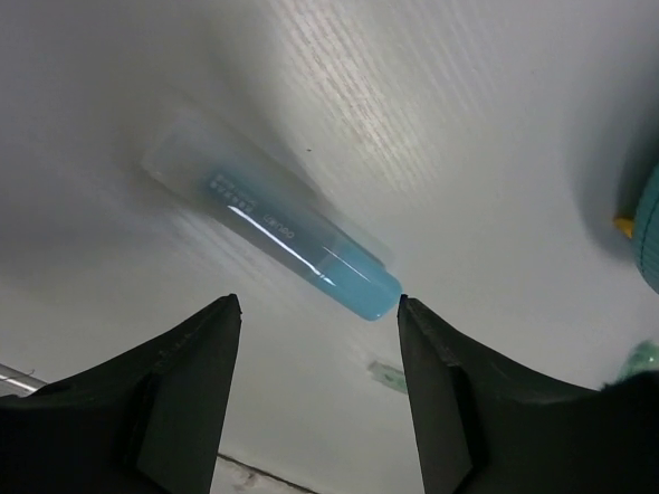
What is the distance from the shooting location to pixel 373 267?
194mm

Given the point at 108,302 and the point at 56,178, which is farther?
the point at 108,302

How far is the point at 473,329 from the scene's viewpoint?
0.25m

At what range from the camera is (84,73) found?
0.422 ft

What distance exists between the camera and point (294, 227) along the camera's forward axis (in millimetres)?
177

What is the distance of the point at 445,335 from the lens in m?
0.10

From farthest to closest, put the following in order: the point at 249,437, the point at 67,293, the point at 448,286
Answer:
1. the point at 249,437
2. the point at 448,286
3. the point at 67,293

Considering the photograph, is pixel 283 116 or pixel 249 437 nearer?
pixel 283 116

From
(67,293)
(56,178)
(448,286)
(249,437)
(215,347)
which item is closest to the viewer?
(215,347)

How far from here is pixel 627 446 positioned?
4.0cm

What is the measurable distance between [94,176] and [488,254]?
0.18m

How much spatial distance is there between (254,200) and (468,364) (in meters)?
0.11

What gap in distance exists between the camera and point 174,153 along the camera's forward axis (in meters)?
0.15

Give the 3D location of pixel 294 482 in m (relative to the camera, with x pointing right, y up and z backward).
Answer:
(-0.023, -0.155, -0.286)

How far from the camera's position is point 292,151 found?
0.16m

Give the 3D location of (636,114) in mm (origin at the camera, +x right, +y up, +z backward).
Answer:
(140, 60, -196)

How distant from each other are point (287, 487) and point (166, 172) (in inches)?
8.92

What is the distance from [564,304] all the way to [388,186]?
0.16 metres

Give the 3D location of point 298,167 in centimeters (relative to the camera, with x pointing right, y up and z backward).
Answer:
(-1.1, 3.0, -16.4)

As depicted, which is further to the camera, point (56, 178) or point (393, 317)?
point (393, 317)

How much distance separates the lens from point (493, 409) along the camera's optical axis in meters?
0.06

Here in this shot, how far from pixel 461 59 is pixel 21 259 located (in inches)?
6.78

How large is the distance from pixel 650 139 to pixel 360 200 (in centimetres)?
14.9
